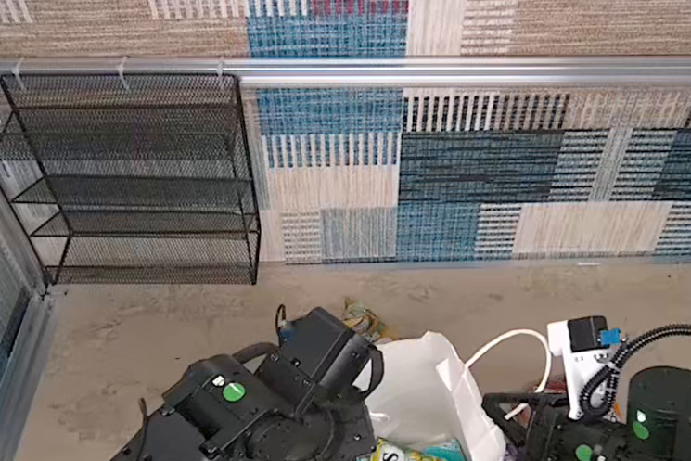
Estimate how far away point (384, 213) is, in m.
1.214
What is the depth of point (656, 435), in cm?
55.0
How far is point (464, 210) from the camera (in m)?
1.211
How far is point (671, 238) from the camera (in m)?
1.263
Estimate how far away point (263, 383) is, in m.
0.509
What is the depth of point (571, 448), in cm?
63.2
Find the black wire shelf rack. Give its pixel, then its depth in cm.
(132, 177), 113.5 cm
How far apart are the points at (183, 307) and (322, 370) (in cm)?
69.3
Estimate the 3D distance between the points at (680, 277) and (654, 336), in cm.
70.2
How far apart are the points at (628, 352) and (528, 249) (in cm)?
67.9
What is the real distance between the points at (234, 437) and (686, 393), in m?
0.348
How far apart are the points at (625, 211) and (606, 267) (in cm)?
10.6
